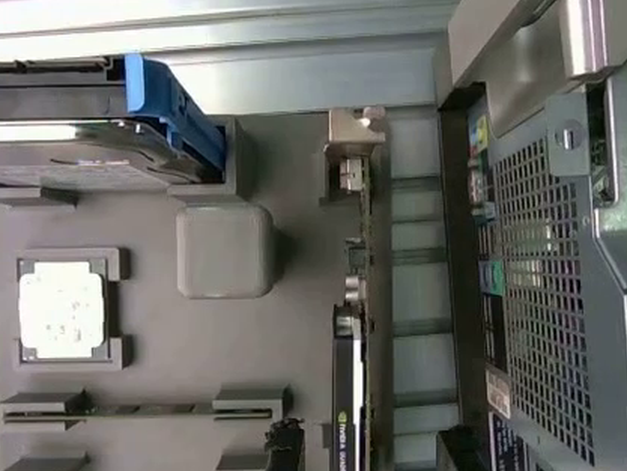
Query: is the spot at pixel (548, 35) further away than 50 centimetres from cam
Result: No.
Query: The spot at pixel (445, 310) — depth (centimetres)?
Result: The camera is 32.5 centimetres from the spot at pixel (445, 310).
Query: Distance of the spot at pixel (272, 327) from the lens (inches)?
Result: The spot at pixel (272, 327) sits about 12.7 inches away.
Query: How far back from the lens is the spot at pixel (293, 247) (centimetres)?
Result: About 32.5 centimetres from the camera.
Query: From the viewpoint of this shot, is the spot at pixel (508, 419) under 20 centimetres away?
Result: No.
